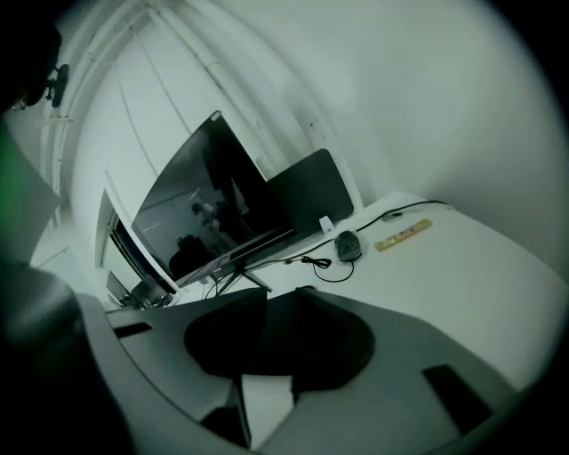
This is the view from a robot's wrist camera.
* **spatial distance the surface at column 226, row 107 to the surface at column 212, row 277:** 0.727 m
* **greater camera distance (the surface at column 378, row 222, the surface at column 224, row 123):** The surface at column 378, row 222
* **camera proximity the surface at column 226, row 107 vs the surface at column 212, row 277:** The surface at column 226, row 107
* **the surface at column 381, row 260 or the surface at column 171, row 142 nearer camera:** The surface at column 381, row 260
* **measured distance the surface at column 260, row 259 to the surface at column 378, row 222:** 0.440 m
